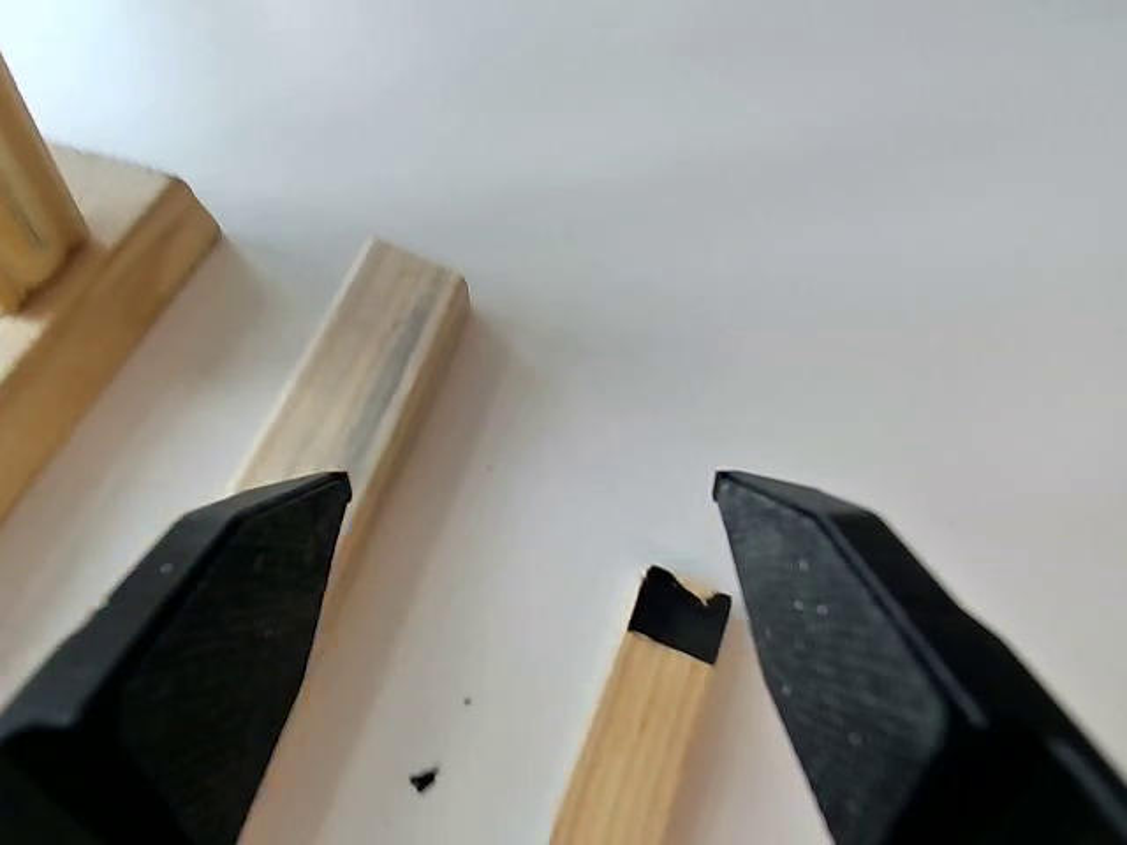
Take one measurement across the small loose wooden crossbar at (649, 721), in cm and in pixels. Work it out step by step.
Actual size ≈ 2.5 cm
Edge pixels: (599, 704), (691, 736)
Size in pixels = √((691 - 599)² + (736 - 704)²) = 97 px
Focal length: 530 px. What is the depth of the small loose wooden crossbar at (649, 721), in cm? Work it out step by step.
Depth = focal length · actual size / size in pixels = 530 · 2.5 / 97 = 13.7 cm
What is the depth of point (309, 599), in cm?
8.6
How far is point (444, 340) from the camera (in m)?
0.178
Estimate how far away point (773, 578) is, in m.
0.079
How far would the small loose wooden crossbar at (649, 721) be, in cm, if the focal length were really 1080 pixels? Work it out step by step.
Depth = focal length · actual size / size in pixels = 1080 · 2.5 / 97 = 27.8 cm
